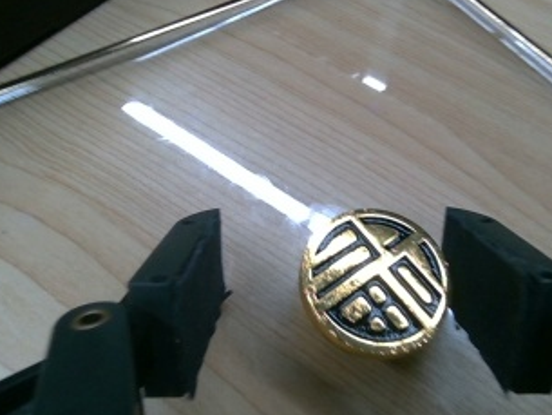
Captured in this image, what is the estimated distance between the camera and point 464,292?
0.082 meters

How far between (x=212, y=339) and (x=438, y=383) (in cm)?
6.1

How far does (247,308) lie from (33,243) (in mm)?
65

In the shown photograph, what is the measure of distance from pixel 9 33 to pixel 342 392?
0.536 feet

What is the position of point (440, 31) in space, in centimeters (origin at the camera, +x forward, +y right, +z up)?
(16.6, 7.2, 7.6)

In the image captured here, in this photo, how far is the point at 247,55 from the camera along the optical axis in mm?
156

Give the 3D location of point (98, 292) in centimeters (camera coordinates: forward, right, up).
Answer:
(11.1, -4.9, -2.3)

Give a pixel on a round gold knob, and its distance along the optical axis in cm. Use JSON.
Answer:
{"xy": [375, 283], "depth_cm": 8.5}

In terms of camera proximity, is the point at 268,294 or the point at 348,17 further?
the point at 348,17

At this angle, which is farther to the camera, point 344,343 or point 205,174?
point 205,174

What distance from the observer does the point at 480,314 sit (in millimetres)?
76

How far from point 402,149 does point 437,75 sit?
0.042 metres

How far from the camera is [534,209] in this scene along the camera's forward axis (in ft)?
0.412

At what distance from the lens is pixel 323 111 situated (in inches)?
5.65

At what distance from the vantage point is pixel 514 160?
5.31 inches

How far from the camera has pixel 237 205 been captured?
12.4 cm

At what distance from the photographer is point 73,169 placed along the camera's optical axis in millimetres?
130

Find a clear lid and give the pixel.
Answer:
(214, 100)

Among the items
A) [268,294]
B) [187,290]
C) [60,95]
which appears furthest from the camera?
[60,95]
